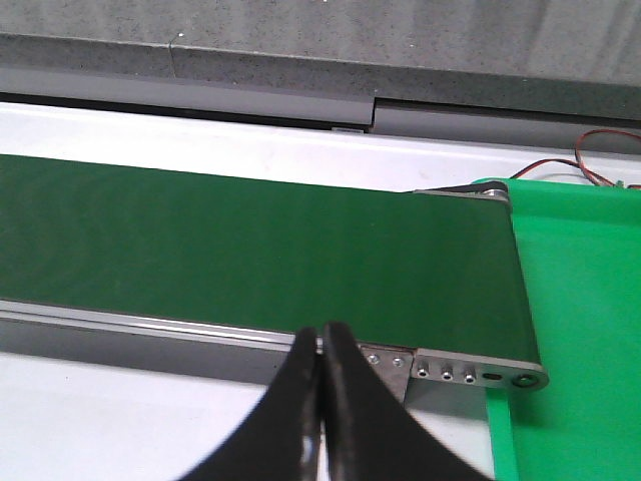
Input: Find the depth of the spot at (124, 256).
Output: 35.6 cm
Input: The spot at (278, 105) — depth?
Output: 58.4 cm
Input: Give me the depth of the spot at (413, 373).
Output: 31.3 cm
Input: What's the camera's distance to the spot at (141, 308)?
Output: 32.5 cm
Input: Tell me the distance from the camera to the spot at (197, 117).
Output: 60.9 cm
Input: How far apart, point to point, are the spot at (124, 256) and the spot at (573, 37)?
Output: 53.4 cm
